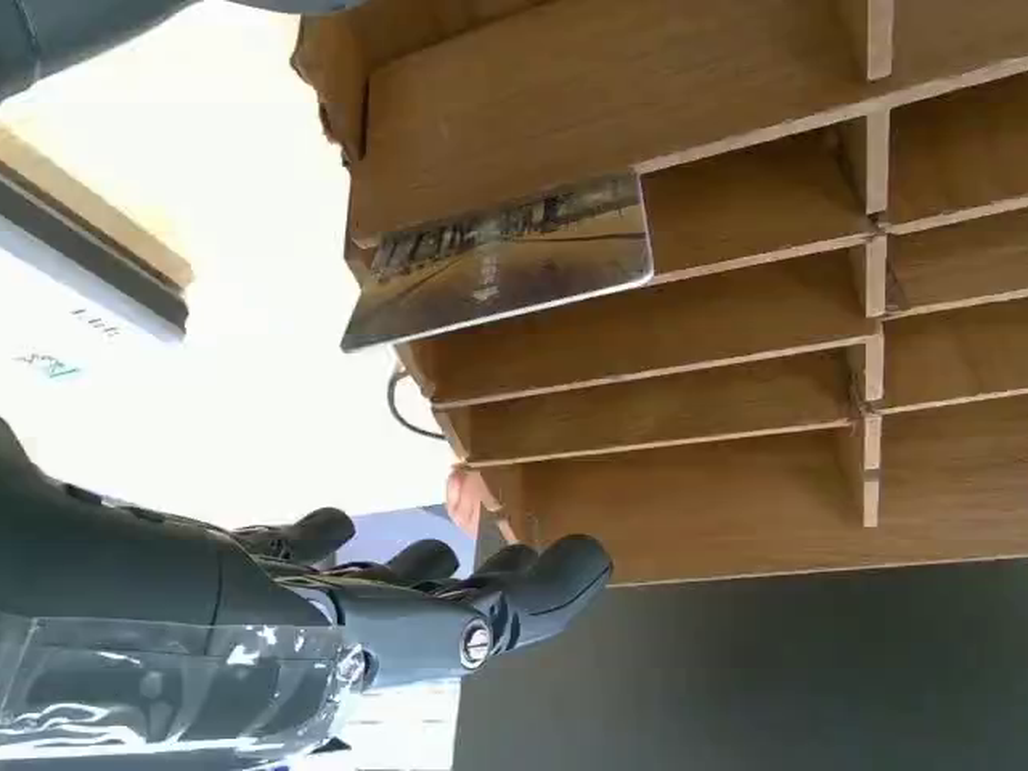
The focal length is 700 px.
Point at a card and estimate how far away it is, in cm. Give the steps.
Pixel: (498, 262)
Edges: (361, 293), (644, 223)
Apparent span = √((644 − 361)² + (293 − 223)²) = 292 px
Real span ≈ 5.5 cm
Depth = focal length × real span ÷ apparent span = 700 × 5.5 ÷ 292 = 13.2 cm
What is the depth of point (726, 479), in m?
0.22
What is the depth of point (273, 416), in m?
0.47
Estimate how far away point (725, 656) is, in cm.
26.7
